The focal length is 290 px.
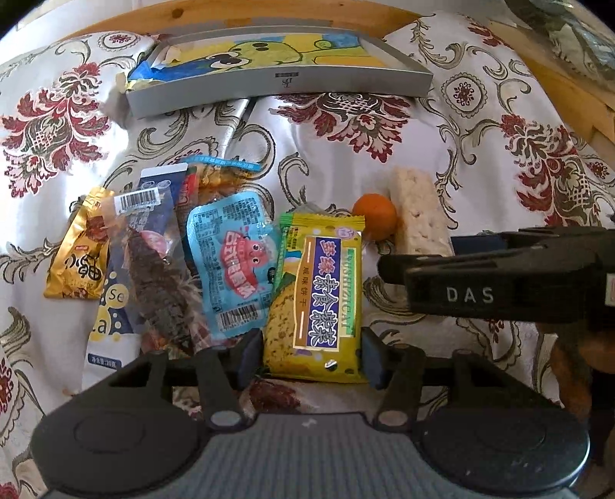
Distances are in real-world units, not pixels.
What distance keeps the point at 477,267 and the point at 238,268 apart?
0.135 metres

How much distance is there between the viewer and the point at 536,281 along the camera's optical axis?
0.076 meters

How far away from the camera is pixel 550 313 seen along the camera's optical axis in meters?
0.072

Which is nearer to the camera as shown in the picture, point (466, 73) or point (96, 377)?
point (96, 377)

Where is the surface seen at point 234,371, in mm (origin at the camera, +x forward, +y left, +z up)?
(91, 26, -36)

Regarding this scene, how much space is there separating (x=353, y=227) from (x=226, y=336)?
0.104 meters

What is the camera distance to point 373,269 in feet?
0.663

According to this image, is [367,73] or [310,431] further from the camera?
[367,73]

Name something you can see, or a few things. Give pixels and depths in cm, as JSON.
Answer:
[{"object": "grey tray", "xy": [277, 88], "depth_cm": 25.1}, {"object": "floral cloth", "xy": [346, 161], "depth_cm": 24.6}, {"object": "yellow biscuit packet", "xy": [319, 296], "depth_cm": 14.6}]

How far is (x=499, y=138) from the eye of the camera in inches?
9.51

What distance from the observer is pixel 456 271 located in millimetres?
100

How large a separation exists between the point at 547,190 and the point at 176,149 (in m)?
0.379

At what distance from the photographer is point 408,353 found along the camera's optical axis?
0.307ft

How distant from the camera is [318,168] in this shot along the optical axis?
0.788ft

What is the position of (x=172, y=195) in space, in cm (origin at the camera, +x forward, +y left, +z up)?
(18.8, 10.1, 5.2)

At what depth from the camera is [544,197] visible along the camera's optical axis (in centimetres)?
21.2

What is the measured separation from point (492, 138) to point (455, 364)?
0.290m

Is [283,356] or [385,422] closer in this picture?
[385,422]
